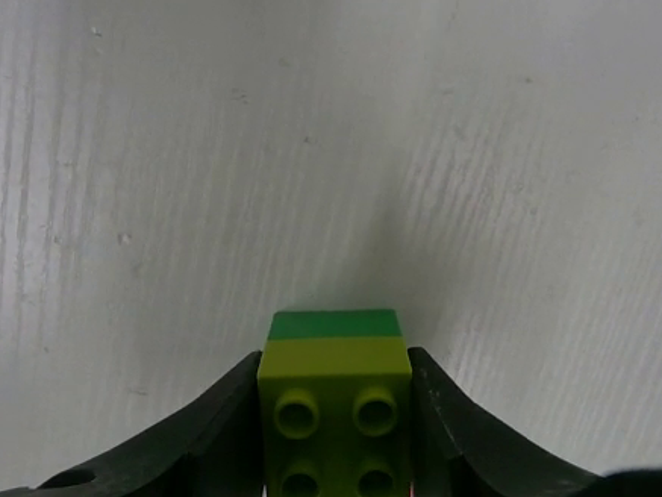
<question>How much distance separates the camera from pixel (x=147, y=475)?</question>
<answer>~75 millimeters.</answer>
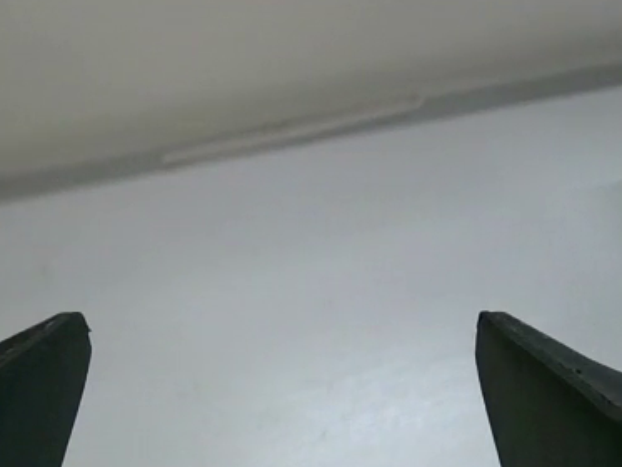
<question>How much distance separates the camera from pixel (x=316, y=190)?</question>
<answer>~530 millimeters.</answer>
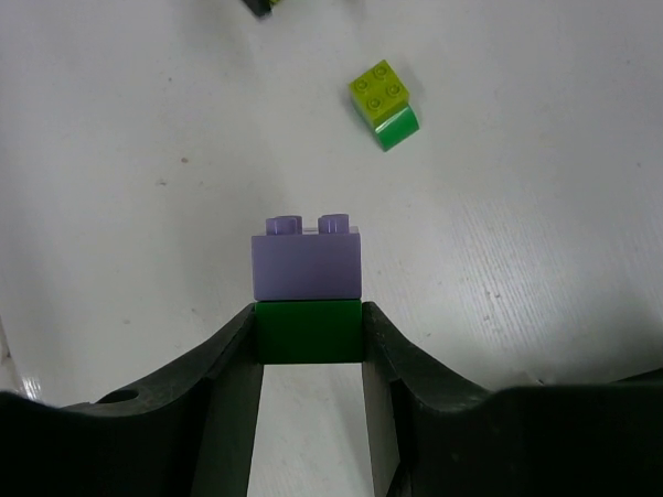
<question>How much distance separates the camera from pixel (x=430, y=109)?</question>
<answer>~339 millimeters.</answer>
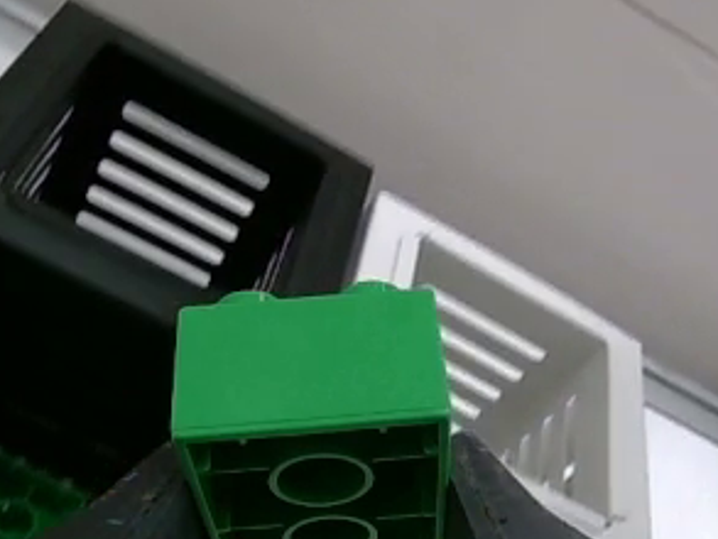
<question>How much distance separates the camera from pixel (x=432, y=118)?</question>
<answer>~550 millimeters.</answer>
